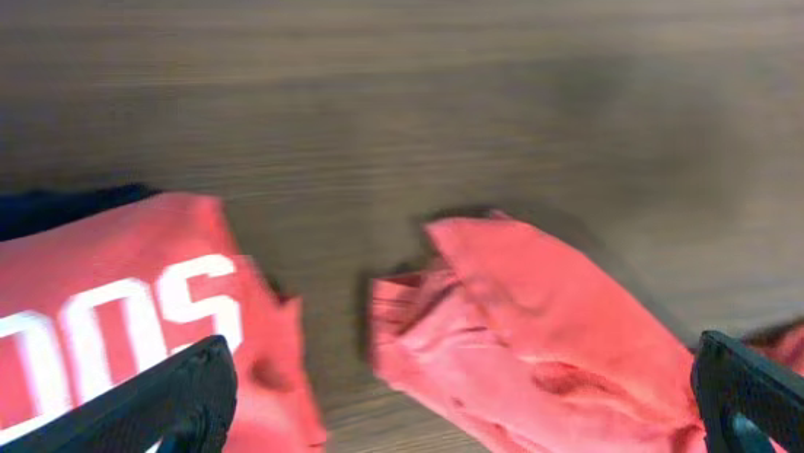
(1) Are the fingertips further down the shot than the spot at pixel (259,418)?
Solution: No.
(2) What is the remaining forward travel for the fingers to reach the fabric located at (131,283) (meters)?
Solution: Looks like 0.099 m.
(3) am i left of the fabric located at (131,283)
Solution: No
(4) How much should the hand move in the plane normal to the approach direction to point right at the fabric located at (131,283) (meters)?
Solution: Move the gripper 0.150 m to the left and 0.057 m down.
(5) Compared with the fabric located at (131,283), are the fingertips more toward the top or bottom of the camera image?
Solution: The fingertips are closer to the bottom edge than the fabric located at (131,283).
